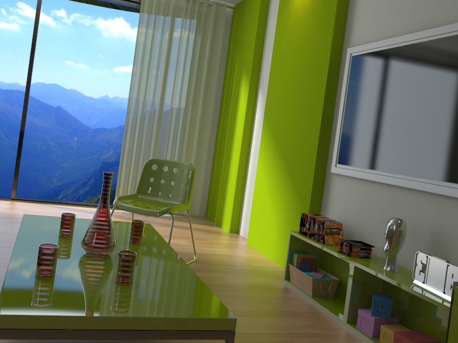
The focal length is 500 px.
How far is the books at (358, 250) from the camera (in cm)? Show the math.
Endpoints: (339, 245), (371, 252)
Real size ≈ 20.5 cm
Apparent size = √((371 − 339)² + (252 − 245)²) = 33 px
Distance = focal length × real size ÷ apparent size = 500 × 20.5 ÷ 33 = 310.6 cm
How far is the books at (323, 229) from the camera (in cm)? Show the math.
Endpoints: (300, 222), (343, 236)
Real size ≈ 31.4 cm
Apparent size = √((343 − 300)² + (236 − 222)²) = 45 px
Distance = focal length × real size ÷ apparent size = 500 × 31.4 ÷ 45 = 348.9 cm
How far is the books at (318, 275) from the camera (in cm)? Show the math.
Endpoints: (304, 273), (329, 278)
Real size ≈ 17.5 cm
Apparent size = √((329 − 304)² + (278 − 273)²) = 25 px
Distance = focal length × real size ÷ apparent size = 500 × 17.5 ÷ 25 = 350.0 cm
